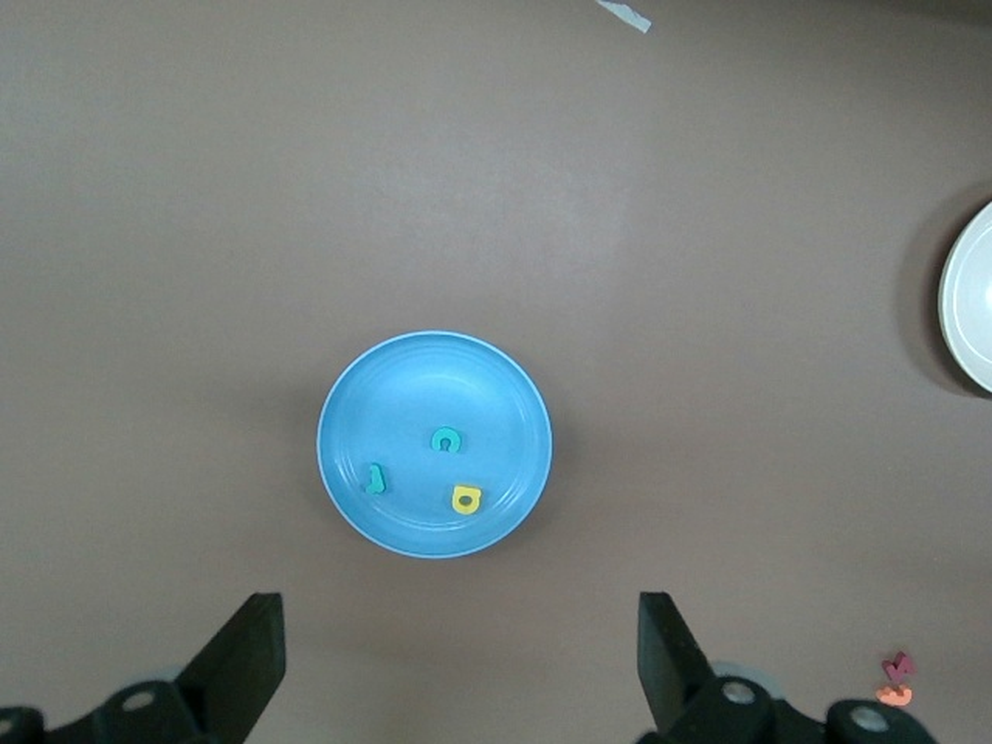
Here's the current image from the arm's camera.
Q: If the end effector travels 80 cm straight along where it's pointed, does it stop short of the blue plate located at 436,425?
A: no
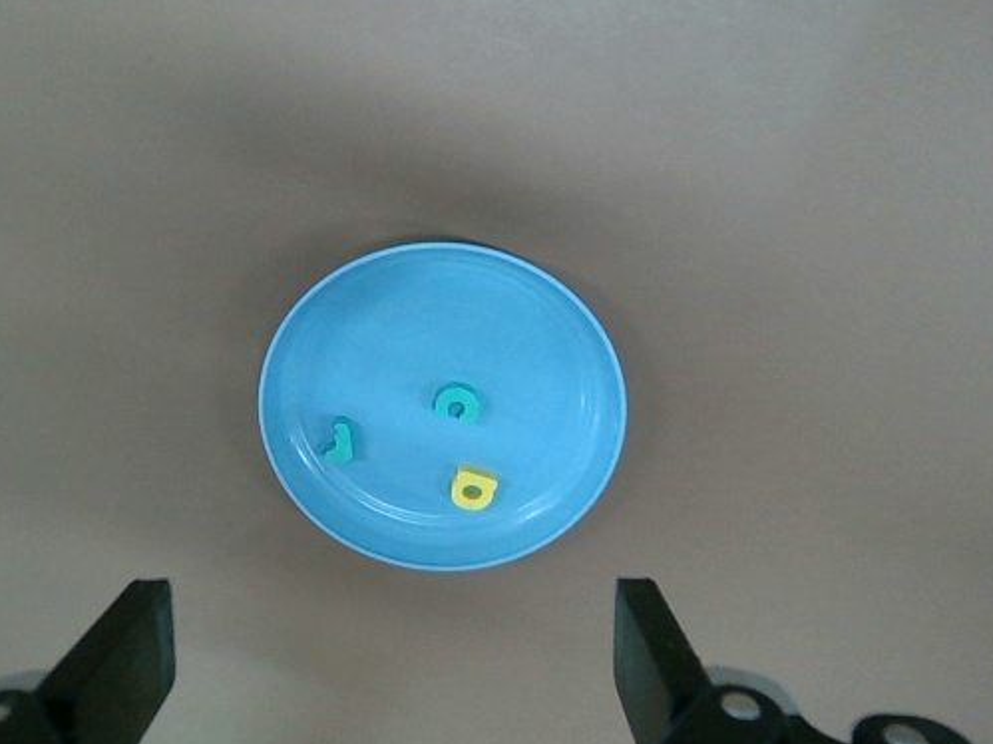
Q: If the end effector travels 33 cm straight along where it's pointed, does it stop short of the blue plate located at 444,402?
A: no
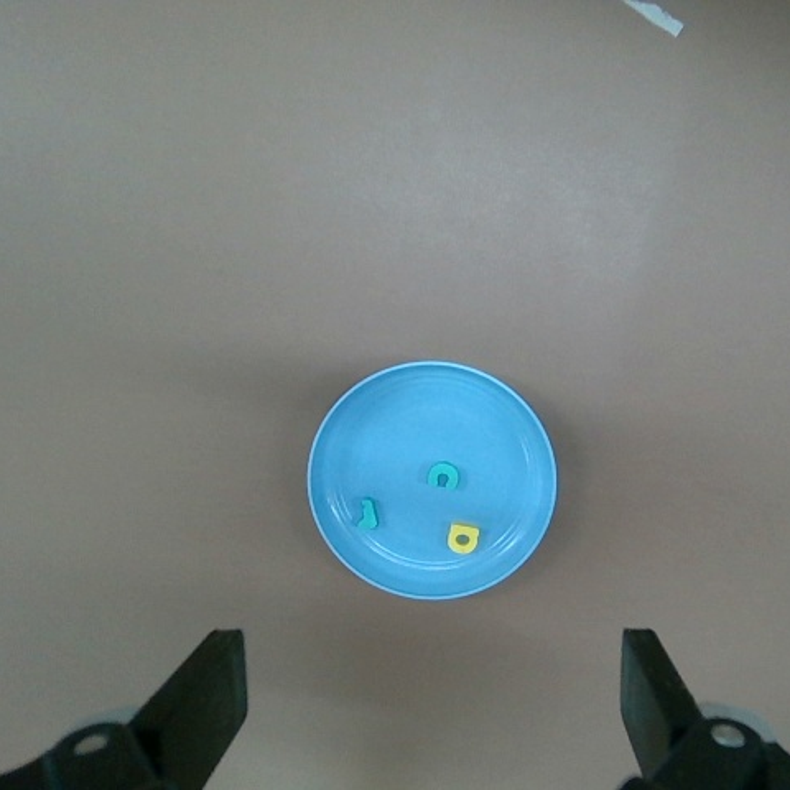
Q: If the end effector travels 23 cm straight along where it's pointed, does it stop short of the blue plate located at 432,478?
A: yes
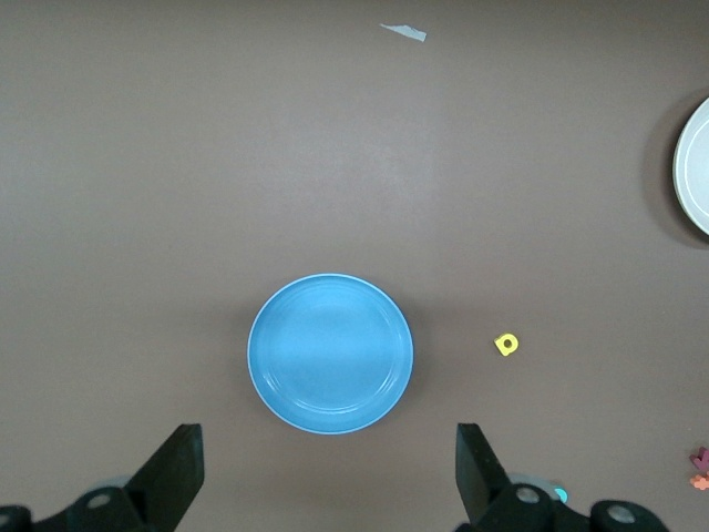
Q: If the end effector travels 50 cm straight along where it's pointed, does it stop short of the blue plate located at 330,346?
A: no
